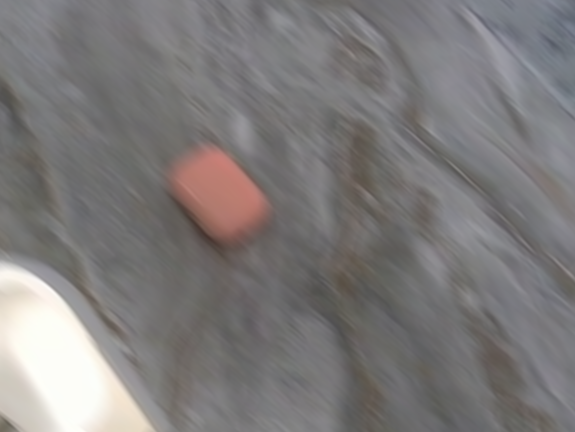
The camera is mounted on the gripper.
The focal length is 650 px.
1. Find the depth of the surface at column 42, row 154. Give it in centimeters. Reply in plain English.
Somewhere near 39.1 cm.
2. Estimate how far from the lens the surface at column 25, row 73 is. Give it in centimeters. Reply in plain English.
Approximately 41.6 cm.
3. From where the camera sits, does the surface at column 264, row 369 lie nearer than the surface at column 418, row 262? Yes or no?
Yes.
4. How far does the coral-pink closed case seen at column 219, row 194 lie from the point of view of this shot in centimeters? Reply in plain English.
Roughly 39.3 cm.
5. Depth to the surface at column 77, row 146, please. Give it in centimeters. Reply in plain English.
40.1 cm, roughly.
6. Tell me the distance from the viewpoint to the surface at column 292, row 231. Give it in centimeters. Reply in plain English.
41.9 cm.
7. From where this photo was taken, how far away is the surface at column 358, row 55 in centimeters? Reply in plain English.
Depth: 51.3 cm.
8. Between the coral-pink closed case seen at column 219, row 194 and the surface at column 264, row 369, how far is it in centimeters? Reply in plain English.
10.8 cm or so.
